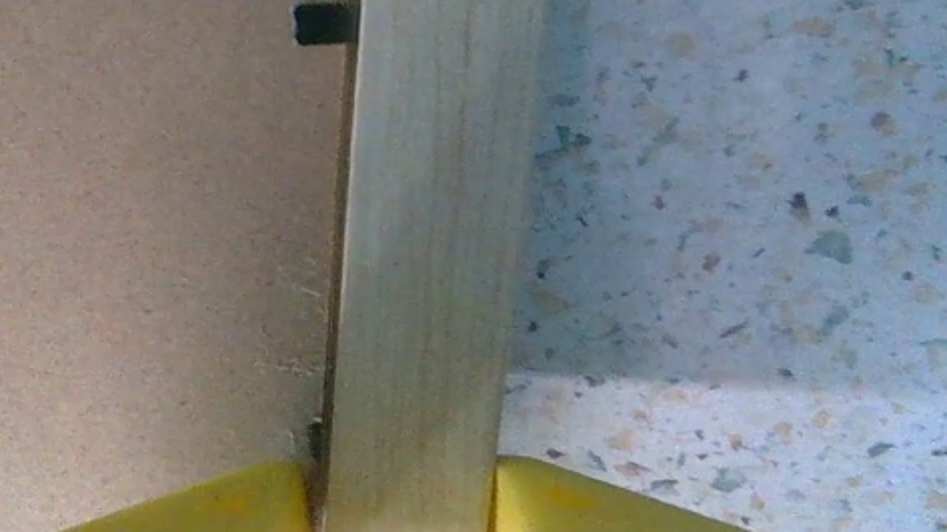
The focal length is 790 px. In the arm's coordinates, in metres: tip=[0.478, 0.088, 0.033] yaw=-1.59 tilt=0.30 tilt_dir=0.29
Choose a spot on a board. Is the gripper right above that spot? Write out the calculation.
Board: at (37, 119)
Going straight down, the gripper lands at: (389, 496)
Gap right in the picture ≈ -0.050 m
Gap up in the picture ≈ 0.044 m
Picture right, in the arm's axes = (cos(yaw), sin(yaw)) = (cos(-1.59), sin(-1.59)) = (-0.019, -1.000)
Picture up, in the arm's axes = (-sin(yaw), cos(yaw)) = (1.000, -0.019)
Move = gap right × picture right + gap up × picture up = -0.050 × (-0.019, -1.000) + 0.044 × (1.000, -0.019) = (0.045, 0.049) m
Goal = tip + move = (0.478, 0.088) + (0.045, 0.049) = (0.523, 0.137) m
Length of the move = √(0.045² + 0.049²) = 0.067 m
Lined up (within 0.02 m)? 0.067 ≥ 0.02, so no
